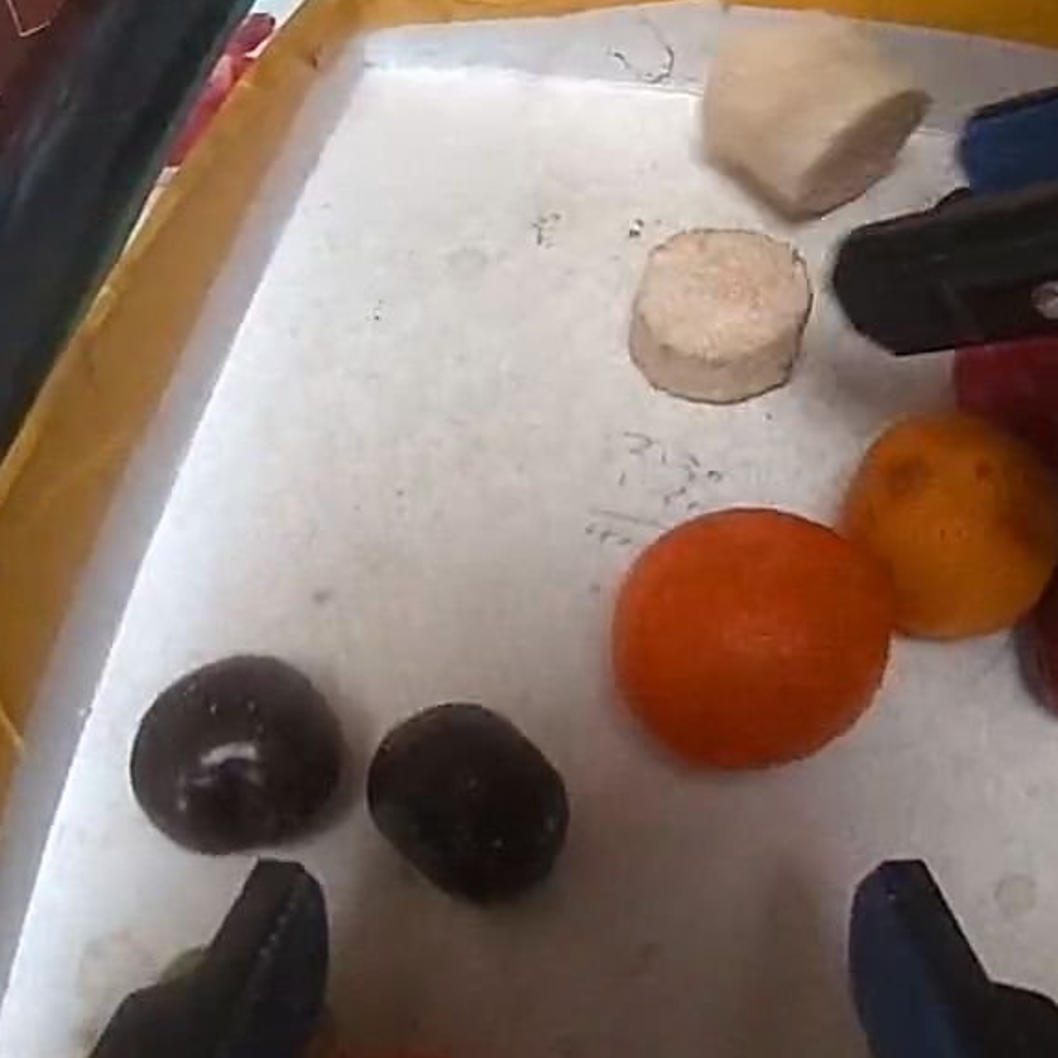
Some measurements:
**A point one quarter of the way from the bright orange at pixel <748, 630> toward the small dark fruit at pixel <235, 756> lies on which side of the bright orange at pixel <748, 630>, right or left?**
left

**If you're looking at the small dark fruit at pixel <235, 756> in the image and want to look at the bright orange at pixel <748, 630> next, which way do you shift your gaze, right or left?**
right

